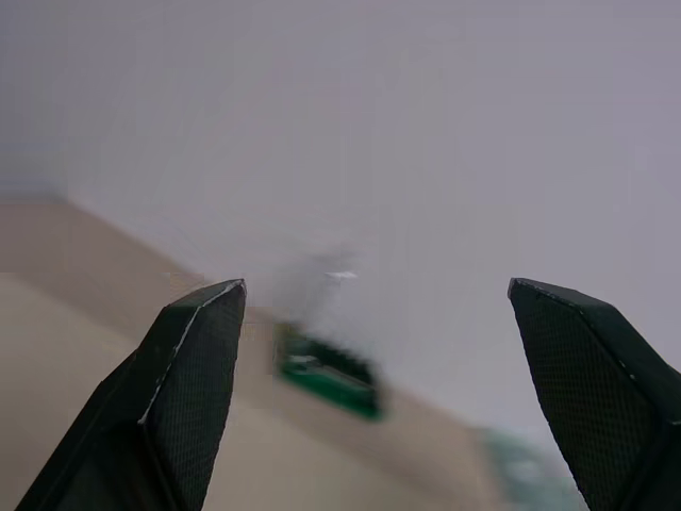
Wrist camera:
Relative to the camera, the spot at (x=609, y=399) sits at a depth of six centimetres.
The spot at (x=182, y=309) is at a depth of seven centimetres.
The spot at (x=223, y=383) and the spot at (x=195, y=454) are two centimetres apart.
Relative to the camera, the spot at (x=223, y=383) sits at a depth of nine centimetres.
The distance between the lens and the spot at (x=195, y=454) is seven centimetres.
